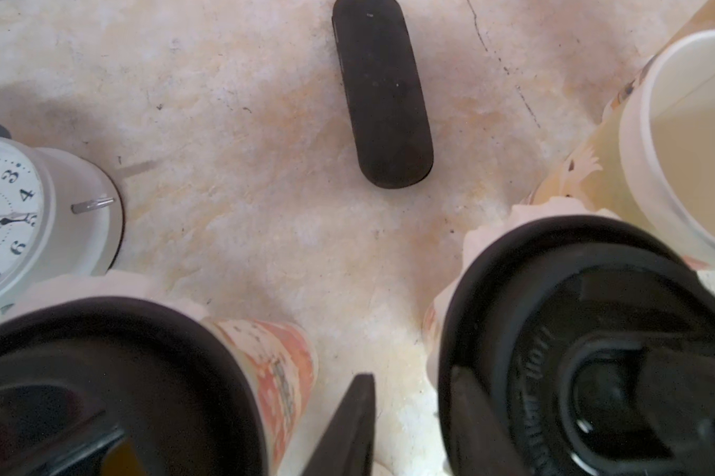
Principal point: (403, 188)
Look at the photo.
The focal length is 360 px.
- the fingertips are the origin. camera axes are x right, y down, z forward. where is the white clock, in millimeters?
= -245, -37, 122
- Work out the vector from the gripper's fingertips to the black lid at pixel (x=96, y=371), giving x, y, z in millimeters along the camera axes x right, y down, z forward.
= -68, -13, -18
